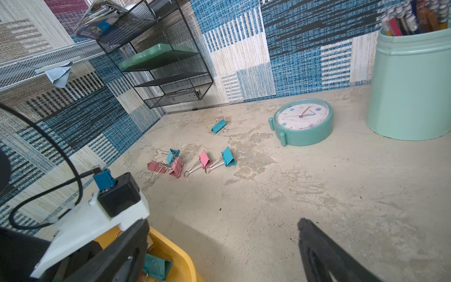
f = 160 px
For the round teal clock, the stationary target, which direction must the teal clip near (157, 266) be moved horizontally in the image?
right
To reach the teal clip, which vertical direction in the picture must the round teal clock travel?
down
